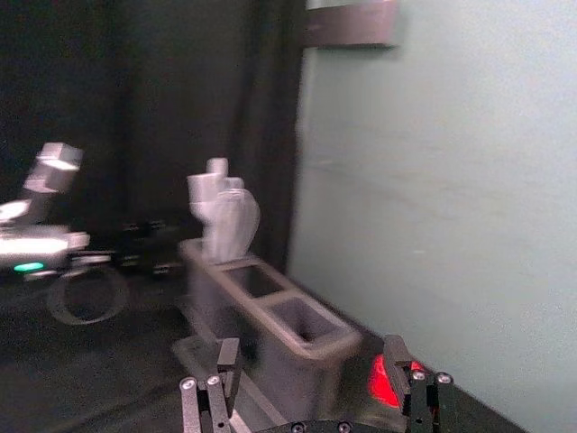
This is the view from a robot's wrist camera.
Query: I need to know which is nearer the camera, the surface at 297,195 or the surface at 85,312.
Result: surface at 85,312
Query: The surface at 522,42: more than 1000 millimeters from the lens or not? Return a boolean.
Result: False
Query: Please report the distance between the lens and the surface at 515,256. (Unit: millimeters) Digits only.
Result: 678
